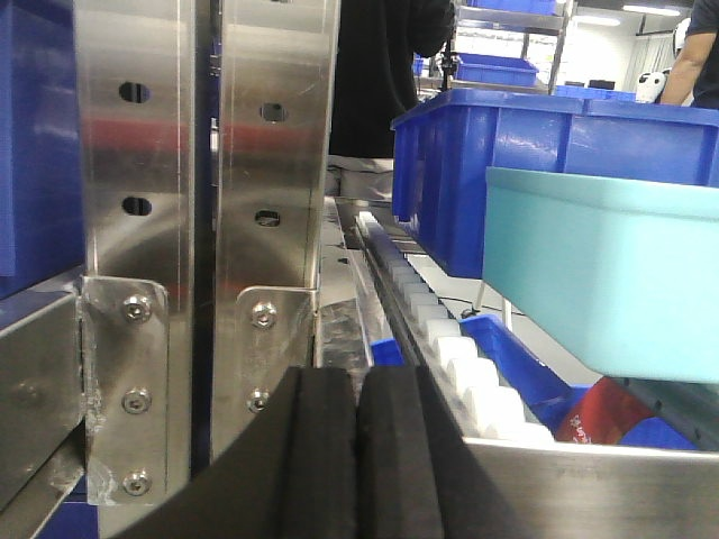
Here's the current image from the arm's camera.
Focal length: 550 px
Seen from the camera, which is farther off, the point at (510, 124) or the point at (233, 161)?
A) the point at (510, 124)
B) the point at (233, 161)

A) the point at (510, 124)

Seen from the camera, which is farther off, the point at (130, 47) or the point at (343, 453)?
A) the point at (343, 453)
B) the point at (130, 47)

B) the point at (130, 47)

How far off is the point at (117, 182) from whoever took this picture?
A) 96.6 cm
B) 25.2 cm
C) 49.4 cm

B) 25.2 cm

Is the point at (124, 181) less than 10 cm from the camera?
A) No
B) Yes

A) No

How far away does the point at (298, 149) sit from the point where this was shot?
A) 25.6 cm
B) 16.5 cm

A) 25.6 cm

